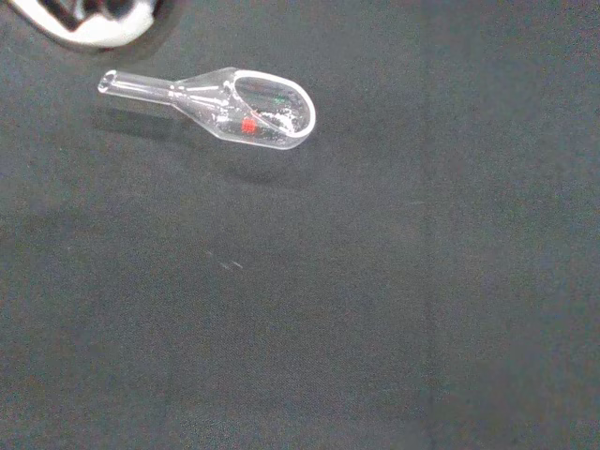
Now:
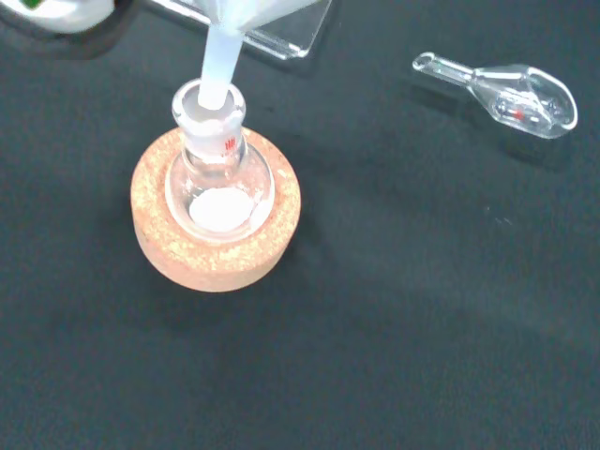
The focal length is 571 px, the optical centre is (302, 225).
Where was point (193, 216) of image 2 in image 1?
out of view
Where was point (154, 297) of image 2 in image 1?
out of view
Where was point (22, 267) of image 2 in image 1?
out of view
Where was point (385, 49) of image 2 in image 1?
[69, 69]
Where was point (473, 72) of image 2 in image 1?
[174, 85]
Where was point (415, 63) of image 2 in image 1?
[100, 84]
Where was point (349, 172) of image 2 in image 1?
[11, 242]
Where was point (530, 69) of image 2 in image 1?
[238, 72]
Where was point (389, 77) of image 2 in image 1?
[74, 105]
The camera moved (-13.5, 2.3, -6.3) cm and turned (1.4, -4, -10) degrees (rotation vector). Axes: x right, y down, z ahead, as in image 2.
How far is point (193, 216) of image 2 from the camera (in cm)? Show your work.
Same point in image 1: out of view, so can't triangulate
Estimated depth ~ 25.5 cm
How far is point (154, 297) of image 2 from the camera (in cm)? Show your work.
Same point in image 1: out of view, so can't triangulate
Estimated depth ~ 27.1 cm
